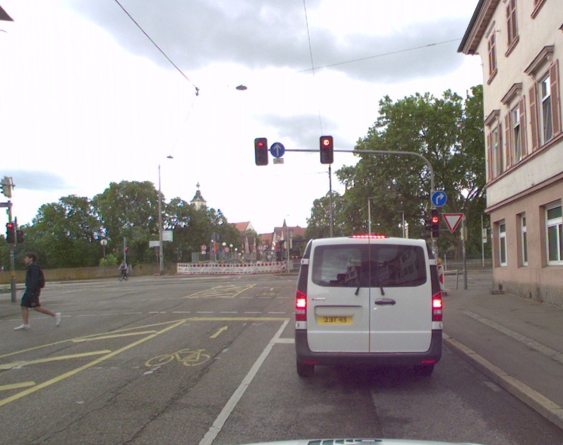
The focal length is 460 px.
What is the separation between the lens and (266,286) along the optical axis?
25171 millimetres

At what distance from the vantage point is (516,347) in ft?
23.1

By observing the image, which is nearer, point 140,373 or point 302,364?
point 302,364

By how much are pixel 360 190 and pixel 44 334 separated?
35843 mm

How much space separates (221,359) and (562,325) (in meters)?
7.12

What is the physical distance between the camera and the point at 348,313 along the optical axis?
5474mm

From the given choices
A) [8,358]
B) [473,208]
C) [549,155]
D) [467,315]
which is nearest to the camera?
[8,358]

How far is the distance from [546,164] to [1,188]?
2902 cm

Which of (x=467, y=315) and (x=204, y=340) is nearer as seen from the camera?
(x=204, y=340)

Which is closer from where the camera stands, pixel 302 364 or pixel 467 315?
pixel 302 364

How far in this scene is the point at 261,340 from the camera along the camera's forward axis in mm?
8774

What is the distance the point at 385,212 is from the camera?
49.4 meters

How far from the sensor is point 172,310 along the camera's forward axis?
14171 millimetres

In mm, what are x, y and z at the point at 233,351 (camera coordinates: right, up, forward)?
(-780, -2216, 7968)

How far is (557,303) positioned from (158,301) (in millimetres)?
13433

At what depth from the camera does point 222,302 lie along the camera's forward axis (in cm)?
1657

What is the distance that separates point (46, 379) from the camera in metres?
6.45

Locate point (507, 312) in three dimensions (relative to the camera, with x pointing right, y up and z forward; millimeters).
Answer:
(6041, -2342, 11387)

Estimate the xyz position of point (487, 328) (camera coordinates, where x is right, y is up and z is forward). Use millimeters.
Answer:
(4358, -2185, 9010)

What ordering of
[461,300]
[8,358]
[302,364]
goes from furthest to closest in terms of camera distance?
[461,300] > [8,358] > [302,364]

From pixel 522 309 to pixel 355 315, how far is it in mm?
8576

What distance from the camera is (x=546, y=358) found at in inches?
248

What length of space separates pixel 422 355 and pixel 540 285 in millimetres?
10014
